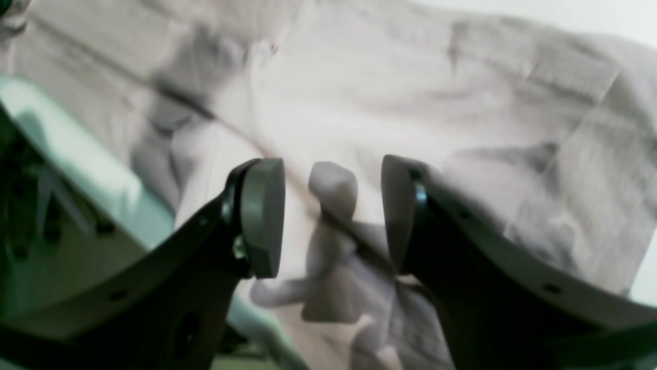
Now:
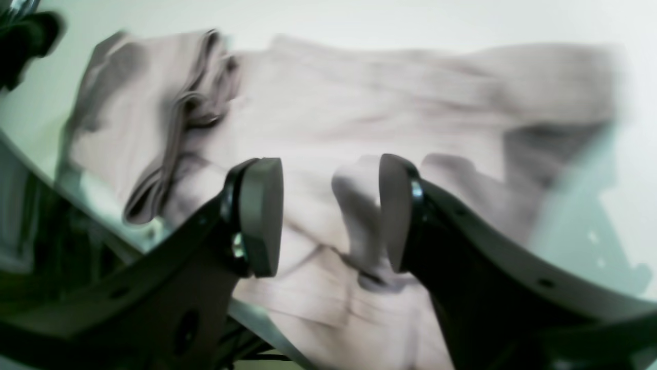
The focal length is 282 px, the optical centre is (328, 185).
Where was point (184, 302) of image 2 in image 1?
on the gripper
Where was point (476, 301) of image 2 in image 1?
on the gripper
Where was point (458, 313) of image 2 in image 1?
on the gripper
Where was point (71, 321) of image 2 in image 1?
on the gripper
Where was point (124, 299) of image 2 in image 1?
on the gripper
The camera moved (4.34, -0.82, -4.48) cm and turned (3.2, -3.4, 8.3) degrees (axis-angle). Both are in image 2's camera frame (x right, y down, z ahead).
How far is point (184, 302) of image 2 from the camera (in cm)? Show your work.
In image 1: it moves with the camera, so can't triangulate
Estimated depth ≈ 6.5 cm
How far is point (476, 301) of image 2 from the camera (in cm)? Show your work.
In image 1: it moves with the camera, so can't triangulate
Estimated depth ≈ 6.6 cm
